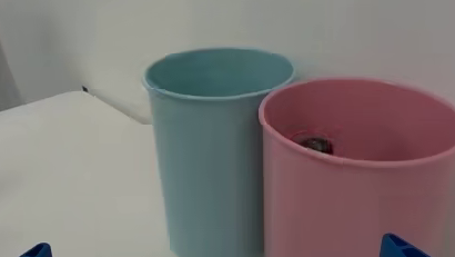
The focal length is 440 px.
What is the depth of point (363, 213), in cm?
31.0
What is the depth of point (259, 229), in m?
0.479
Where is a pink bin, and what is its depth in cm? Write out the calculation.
Location: (362, 247)
Edges: (265, 223), (443, 223)
Size in the image = 443 - 265 = 178 px
Real size ~ 14.3 cm
Distance = focal length * real size / size in the image = 440 * 14.3 / 178 = 35.3 cm
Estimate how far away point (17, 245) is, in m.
0.557
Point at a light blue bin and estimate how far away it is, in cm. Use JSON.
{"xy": [214, 158], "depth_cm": 42.9}
